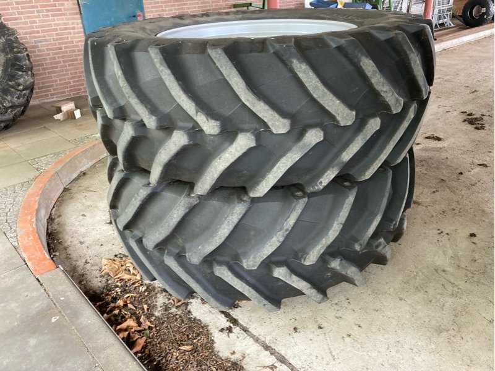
Tell me how far into the scene the stacked tractor tire at pixel (260, 148) sits, measured from the camera. Measure in metres. about 2.66 m
